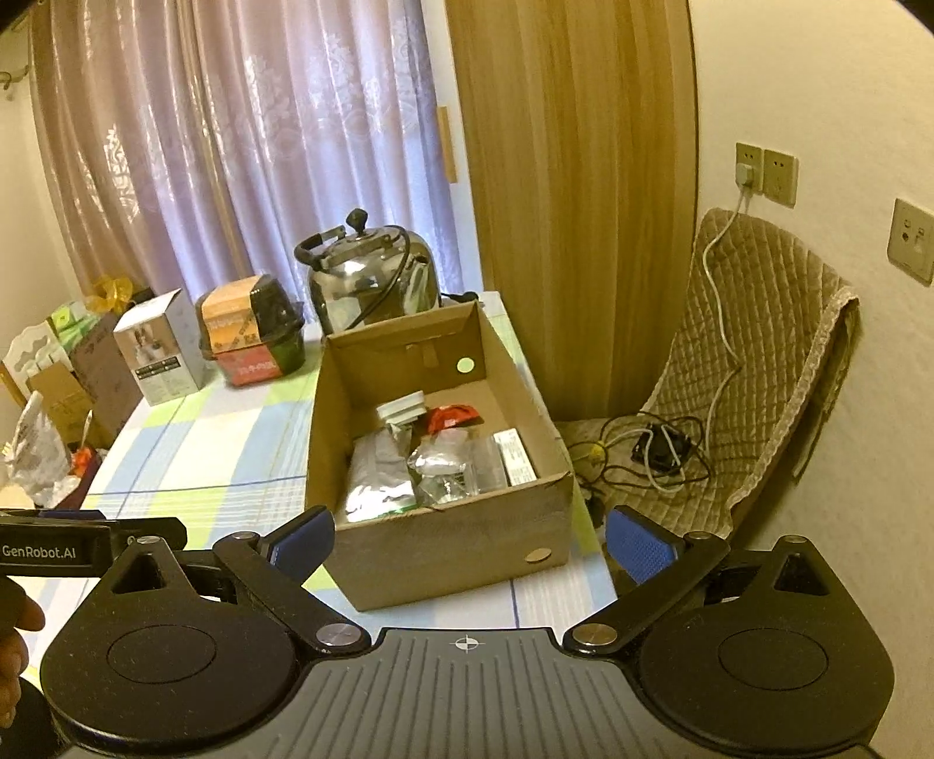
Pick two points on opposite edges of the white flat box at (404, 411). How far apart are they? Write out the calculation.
Real size ≈ 5.7 cm
Edge pixels: (383, 420), (425, 404)
Size in the image = √((425 - 383)² + (420 - 404)²) = 45 px
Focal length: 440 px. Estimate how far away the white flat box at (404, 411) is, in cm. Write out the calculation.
Depth = focal length × real size / size in the image = 440 × 5.7 / 45 = 55.7 cm
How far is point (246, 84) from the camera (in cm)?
111.6
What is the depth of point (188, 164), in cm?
121.8
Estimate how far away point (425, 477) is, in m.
0.42
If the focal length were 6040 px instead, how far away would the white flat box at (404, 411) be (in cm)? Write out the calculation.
Depth = focal length × real size / size in the image = 6040 × 5.7 / 45 = 765.1 cm
